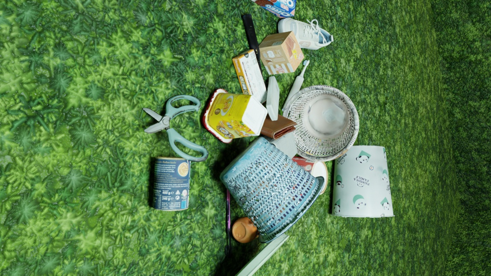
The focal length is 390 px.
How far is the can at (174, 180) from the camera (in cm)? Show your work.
Edges: (170, 157), (170, 211)
Physical span across the line of sight ≈ 11.4 cm
Span in pixels = 211 - 157 = 54 px
Depth = focal length * physical span / span in pixels = 390 * 11.4 / 54 = 82.3 cm
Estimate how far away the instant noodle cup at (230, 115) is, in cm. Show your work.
Edges: (203, 115), (267, 115)
Physical span across the line of sight ≈ 15.8 cm
Span in pixels = 267 - 203 = 64 px
Depth = focal length * physical span / span in pixels = 390 * 15.8 / 64 = 96.3 cm
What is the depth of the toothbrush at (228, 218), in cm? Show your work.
Edges: (228, 190), (228, 255)
Physical span across the line of sight ≈ 16.9 cm
Span in pixels = 255 - 190 = 65 px
Depth = focal length * physical span / span in pixels = 390 * 16.9 / 65 = 101.4 cm
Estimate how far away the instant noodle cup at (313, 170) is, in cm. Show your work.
Edges: (294, 156), (323, 192)
Physical span across the line of sight ≈ 14.6 cm
Span in pixels = sqrt((323 - 294)^2 + (192 - 156)^2) = 46 px
Depth = focal length * physical span / span in pixels = 390 * 14.6 / 46 = 123.8 cm
